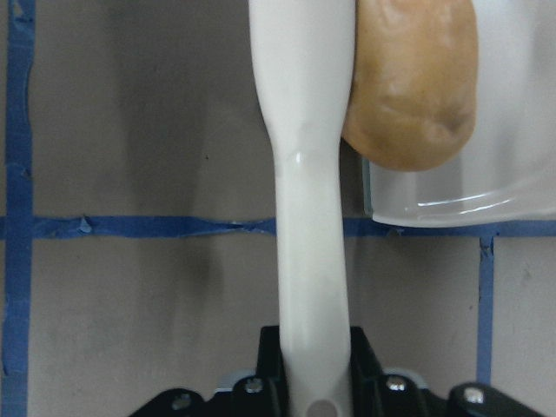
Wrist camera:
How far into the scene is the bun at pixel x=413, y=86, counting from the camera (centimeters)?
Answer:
15.4
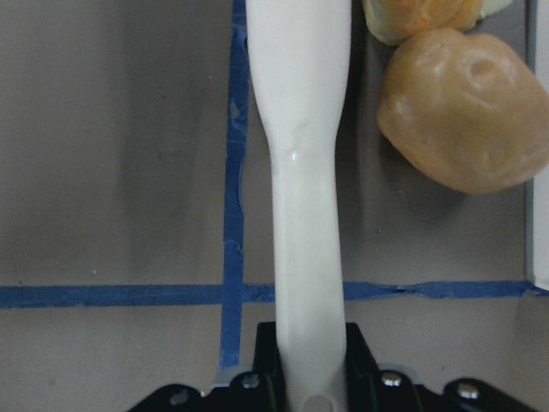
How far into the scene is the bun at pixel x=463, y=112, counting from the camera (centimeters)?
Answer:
16.7
